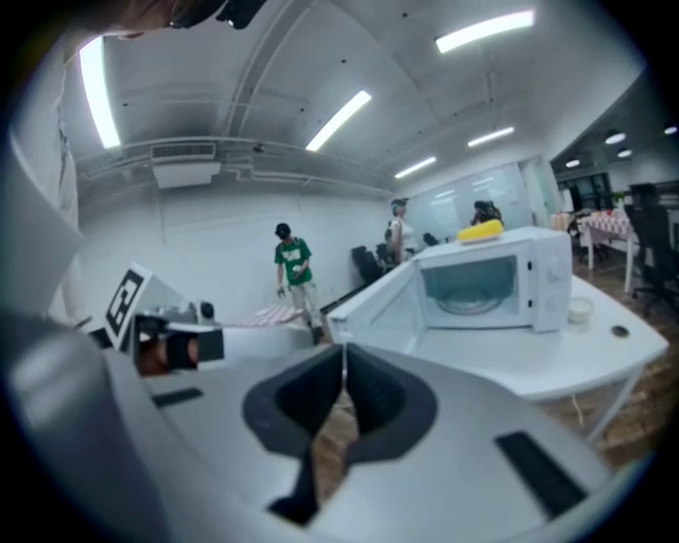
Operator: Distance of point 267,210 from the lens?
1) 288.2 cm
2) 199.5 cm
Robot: 1) 288.2 cm
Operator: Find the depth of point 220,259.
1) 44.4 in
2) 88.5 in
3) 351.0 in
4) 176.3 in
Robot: 2) 88.5 in
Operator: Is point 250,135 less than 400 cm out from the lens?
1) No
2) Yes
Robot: 2) Yes
